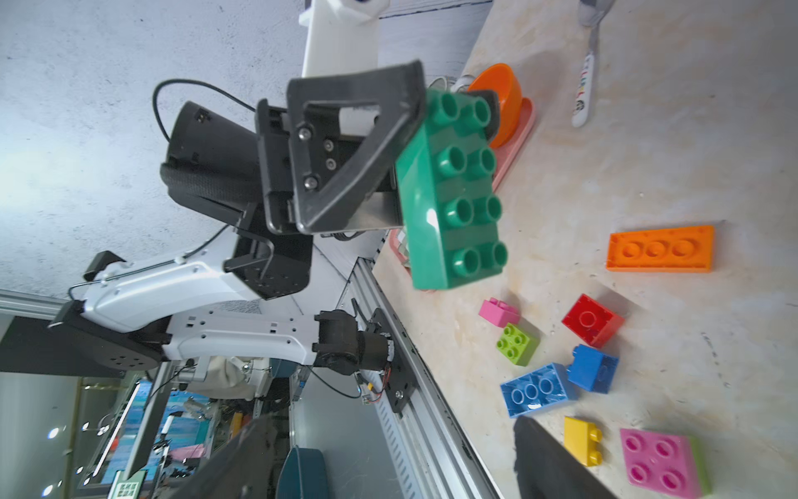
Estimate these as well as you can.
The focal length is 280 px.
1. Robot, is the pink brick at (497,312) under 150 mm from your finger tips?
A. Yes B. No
B. No
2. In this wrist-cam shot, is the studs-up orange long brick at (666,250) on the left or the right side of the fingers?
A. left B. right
B. right
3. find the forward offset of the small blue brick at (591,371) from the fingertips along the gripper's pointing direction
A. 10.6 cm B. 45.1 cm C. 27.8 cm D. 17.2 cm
A. 10.6 cm
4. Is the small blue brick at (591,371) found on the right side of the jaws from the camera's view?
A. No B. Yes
B. Yes
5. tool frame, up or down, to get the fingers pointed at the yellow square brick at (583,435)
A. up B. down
B. down
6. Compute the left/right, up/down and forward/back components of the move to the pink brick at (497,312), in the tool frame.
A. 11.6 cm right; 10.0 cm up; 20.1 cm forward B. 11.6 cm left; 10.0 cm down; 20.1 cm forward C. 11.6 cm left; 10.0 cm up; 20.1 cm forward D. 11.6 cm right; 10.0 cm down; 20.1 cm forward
D. 11.6 cm right; 10.0 cm down; 20.1 cm forward
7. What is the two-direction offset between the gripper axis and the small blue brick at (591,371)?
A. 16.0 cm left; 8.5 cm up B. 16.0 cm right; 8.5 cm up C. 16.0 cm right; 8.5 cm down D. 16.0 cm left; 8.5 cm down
C. 16.0 cm right; 8.5 cm down
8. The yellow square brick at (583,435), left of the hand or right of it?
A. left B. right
B. right
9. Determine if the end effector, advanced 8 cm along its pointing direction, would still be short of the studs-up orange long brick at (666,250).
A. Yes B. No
A. Yes
